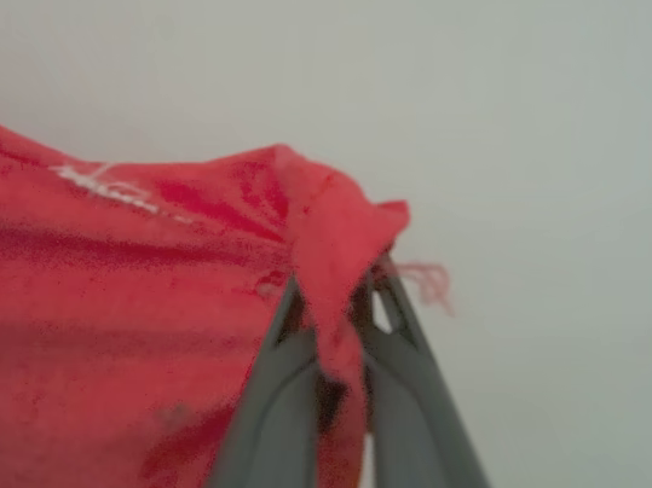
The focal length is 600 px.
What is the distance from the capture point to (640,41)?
25.9 cm

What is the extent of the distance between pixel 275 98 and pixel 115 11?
84mm

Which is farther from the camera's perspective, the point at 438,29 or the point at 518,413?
the point at 518,413

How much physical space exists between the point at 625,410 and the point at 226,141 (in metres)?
0.267

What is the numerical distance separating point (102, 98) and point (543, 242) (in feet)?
0.760

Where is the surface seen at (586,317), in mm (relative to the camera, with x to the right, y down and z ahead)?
(138, 38, 312)

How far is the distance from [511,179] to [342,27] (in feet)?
0.358

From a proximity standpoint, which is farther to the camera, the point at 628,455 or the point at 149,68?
the point at 628,455

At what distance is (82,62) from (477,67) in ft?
0.616

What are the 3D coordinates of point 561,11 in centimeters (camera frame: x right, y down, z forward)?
(10.6, -10.5, 25.8)

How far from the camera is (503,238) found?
298mm

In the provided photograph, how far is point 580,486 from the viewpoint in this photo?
359 mm

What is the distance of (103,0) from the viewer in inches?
10.65

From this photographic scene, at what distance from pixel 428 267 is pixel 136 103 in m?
0.169

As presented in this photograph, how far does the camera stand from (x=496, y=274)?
0.306m

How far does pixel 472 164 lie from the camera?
0.285m

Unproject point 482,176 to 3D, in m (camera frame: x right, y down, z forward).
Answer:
(0.077, -0.034, 0.287)

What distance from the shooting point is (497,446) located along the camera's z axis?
0.351 m

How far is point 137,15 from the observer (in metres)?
0.272

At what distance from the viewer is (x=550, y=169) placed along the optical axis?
0.929 feet

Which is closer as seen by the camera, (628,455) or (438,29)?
(438,29)
